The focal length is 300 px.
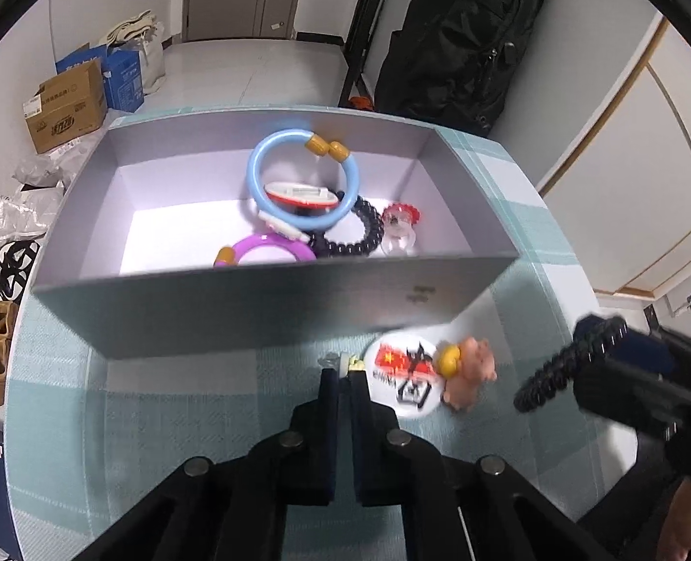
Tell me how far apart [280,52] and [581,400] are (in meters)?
2.11

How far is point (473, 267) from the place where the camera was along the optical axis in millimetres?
107

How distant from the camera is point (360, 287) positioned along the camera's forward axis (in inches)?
3.92

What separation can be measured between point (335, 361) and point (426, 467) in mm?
74

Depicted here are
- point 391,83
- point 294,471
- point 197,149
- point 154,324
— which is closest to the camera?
point 294,471

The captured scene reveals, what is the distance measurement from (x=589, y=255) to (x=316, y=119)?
73.5 centimetres

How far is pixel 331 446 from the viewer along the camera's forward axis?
74mm

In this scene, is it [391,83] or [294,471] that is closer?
[294,471]

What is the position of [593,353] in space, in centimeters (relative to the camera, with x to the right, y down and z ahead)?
(7.8, 2.1, 6.8)

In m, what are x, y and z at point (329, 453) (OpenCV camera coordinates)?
(-0.004, 0.046, 0.071)

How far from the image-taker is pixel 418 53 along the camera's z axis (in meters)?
0.37

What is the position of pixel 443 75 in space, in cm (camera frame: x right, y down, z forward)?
(14.8, -31.4, 36.1)

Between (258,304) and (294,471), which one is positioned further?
(258,304)

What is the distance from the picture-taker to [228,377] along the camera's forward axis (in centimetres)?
11.6

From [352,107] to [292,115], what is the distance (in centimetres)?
100.4

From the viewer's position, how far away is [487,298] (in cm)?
17.5

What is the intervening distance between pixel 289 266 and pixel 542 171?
0.44 meters

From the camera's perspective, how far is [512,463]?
119 millimetres

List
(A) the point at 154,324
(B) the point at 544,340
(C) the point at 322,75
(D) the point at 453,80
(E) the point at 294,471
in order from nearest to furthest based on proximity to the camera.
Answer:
(E) the point at 294,471 → (A) the point at 154,324 → (B) the point at 544,340 → (D) the point at 453,80 → (C) the point at 322,75

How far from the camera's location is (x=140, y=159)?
123 mm

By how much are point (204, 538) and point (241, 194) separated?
0.549ft

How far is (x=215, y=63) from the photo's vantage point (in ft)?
4.13

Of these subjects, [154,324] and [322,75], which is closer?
[154,324]
